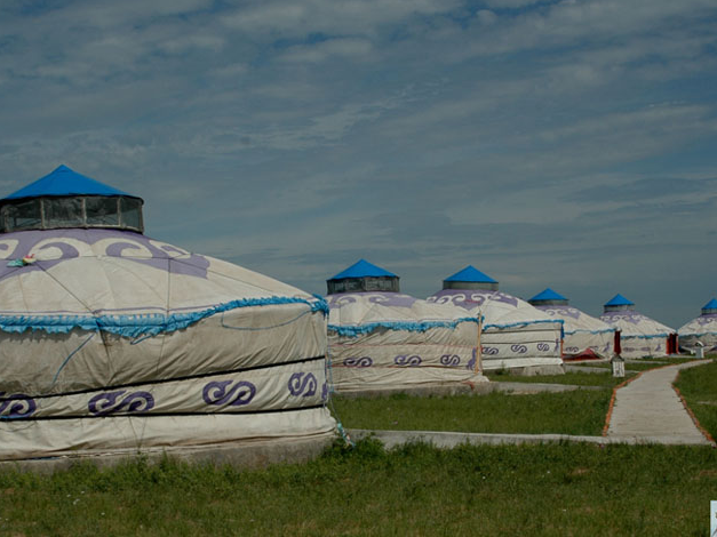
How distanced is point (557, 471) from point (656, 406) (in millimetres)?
7181

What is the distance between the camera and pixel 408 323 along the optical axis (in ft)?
62.4

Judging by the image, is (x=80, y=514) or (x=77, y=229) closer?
(x=80, y=514)

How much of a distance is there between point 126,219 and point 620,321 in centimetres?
3835

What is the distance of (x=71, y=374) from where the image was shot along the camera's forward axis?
27.2 feet

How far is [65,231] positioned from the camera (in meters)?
10.1

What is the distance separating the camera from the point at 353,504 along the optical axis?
7136 millimetres

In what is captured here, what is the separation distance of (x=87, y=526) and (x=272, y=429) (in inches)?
121

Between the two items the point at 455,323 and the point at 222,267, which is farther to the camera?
the point at 455,323

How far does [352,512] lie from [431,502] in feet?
2.43

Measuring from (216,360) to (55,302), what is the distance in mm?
1629

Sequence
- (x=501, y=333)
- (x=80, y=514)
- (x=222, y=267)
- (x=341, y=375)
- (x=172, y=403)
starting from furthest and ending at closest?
1. (x=501, y=333)
2. (x=341, y=375)
3. (x=222, y=267)
4. (x=172, y=403)
5. (x=80, y=514)

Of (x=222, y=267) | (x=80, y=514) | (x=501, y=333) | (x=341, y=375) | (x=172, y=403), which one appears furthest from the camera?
(x=501, y=333)

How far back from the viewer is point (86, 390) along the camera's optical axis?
8.40 meters

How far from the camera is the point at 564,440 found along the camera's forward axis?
1035cm

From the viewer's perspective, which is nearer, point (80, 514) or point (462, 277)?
point (80, 514)

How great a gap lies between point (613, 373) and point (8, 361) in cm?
1981

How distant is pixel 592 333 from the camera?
37602 mm

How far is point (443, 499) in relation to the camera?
7287mm

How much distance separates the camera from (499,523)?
6.39m

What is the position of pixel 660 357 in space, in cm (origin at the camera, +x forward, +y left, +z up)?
(4342, -1423, -420)

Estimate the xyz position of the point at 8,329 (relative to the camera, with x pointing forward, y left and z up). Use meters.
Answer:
(8.11, 3.19, -0.56)

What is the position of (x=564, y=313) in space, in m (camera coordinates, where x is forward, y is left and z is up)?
(38.73, -8.69, -1.92)
